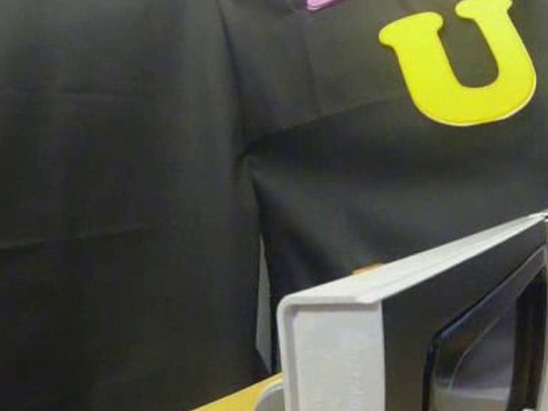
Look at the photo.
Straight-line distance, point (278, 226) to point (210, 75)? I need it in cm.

52.2

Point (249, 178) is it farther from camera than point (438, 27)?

yes

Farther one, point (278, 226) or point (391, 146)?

point (278, 226)

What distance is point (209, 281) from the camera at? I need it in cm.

105.0

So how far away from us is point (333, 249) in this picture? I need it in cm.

104.8

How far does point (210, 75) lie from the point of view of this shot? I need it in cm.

118.1

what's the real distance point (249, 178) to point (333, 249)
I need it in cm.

32.2

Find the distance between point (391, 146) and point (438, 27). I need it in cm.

33.9

